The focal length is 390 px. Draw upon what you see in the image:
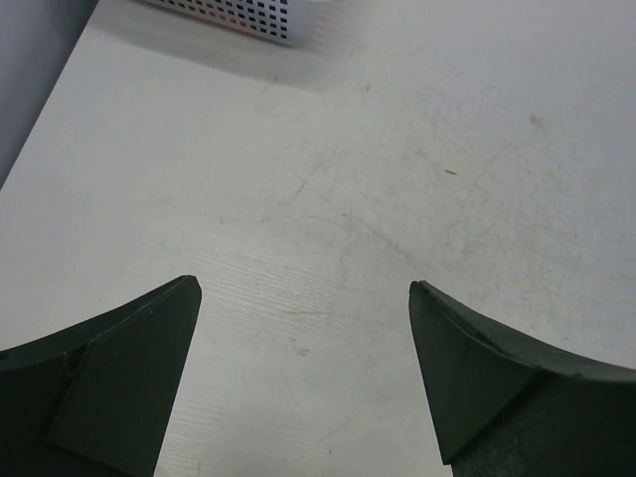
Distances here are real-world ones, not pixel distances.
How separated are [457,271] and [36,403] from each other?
1.164 feet

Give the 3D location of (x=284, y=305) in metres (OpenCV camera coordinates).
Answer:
(-0.027, 0.054, 0.339)

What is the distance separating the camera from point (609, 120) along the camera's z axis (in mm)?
445

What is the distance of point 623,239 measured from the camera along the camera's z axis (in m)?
0.406

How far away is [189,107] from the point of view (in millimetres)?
375

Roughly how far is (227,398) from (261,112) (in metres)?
0.264

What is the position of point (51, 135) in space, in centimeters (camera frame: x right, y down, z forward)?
(-23.9, -9.7, 34.9)

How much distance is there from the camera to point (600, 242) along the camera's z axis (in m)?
0.401

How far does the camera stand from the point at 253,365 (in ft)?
1.060

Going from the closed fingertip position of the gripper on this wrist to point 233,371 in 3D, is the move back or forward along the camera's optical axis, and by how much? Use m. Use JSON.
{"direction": "forward", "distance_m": 0.170}

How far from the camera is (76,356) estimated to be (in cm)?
7.6

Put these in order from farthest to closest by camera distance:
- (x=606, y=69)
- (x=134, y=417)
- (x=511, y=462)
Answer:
(x=606, y=69)
(x=134, y=417)
(x=511, y=462)

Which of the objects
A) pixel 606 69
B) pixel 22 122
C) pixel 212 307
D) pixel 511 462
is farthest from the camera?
pixel 606 69

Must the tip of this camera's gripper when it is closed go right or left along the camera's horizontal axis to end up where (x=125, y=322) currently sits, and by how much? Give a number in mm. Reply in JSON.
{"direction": "left", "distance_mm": 42}

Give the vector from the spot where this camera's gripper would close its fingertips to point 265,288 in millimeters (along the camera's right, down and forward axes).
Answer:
(-39, 23, 191)

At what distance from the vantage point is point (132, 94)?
14.57 inches

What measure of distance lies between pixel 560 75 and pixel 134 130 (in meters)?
0.474

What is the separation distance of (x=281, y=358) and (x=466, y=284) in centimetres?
18.4

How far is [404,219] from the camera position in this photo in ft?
1.233

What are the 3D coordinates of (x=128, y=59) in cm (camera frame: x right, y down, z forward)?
(-18.4, -18.0, 37.9)

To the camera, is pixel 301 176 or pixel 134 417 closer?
pixel 134 417

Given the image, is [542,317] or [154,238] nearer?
[154,238]

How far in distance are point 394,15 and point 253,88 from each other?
0.190 metres

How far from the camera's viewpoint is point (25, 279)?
0.316 metres

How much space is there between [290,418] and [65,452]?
26.6 centimetres

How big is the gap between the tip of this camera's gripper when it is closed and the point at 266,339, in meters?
0.195

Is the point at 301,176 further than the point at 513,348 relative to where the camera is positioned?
Yes
